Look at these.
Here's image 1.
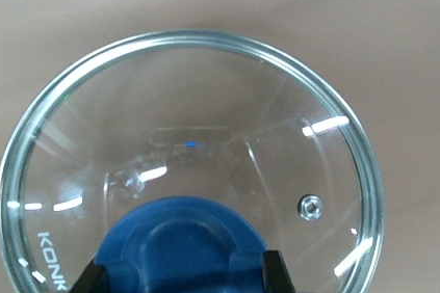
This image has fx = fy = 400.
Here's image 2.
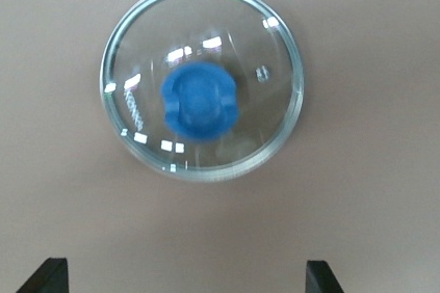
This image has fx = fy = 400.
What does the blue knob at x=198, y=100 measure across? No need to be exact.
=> 54 mm
